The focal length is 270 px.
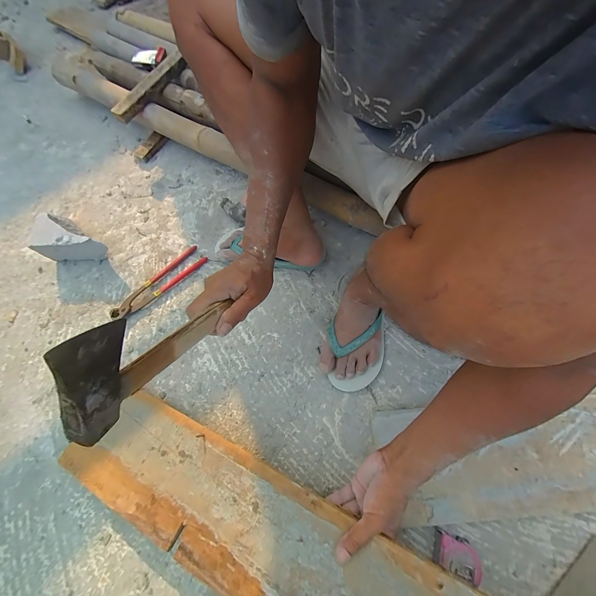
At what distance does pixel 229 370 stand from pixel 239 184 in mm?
493

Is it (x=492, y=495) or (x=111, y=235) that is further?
(x=111, y=235)

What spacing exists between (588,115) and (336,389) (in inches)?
19.81

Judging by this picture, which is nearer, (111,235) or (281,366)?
(281,366)

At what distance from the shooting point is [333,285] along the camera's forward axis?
2.078ft

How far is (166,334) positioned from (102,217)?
39.0 centimetres

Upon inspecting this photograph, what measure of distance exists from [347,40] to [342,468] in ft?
1.93

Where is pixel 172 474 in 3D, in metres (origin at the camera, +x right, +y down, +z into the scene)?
(-0.204, 0.287, 0.443)

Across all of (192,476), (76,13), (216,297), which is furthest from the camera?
(76,13)

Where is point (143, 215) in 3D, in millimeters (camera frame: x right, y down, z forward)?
(-405, -217, 714)

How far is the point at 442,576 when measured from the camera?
33.3cm

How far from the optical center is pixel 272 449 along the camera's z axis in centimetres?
51.5

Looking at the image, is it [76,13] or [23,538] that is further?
[76,13]

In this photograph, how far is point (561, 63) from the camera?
0.411 ft

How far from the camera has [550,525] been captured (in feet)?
1.51

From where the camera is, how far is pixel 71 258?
2.101ft

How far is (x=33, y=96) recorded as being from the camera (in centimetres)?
90.3

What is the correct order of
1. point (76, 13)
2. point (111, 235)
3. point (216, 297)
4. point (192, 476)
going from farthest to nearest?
point (76, 13), point (111, 235), point (192, 476), point (216, 297)

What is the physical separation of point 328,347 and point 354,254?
9.77 inches

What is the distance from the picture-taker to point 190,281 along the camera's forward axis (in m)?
0.65

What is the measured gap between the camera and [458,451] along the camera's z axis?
0.33 meters

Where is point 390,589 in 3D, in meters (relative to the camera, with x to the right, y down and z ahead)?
(0.113, 0.358, 0.334)

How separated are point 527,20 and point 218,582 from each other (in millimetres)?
606
